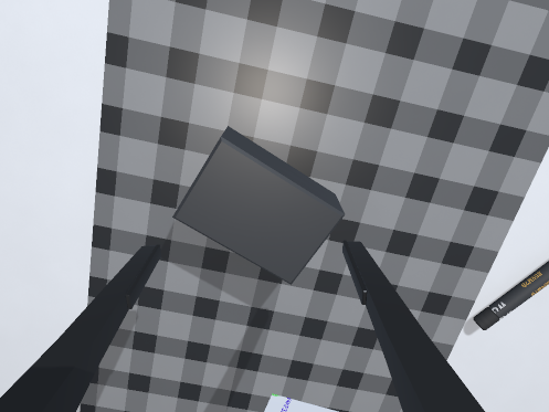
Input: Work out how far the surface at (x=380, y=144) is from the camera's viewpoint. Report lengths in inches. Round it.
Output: About 8 in.
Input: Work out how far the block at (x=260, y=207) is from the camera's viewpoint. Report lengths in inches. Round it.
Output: About 7 in.
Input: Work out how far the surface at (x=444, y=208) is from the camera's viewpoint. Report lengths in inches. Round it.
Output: About 9 in.
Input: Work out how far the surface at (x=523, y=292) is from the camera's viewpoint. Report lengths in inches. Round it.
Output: About 9 in.
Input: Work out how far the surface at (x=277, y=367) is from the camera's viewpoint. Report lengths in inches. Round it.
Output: About 10 in.
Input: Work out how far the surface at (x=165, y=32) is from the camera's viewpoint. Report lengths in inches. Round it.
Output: About 7 in.
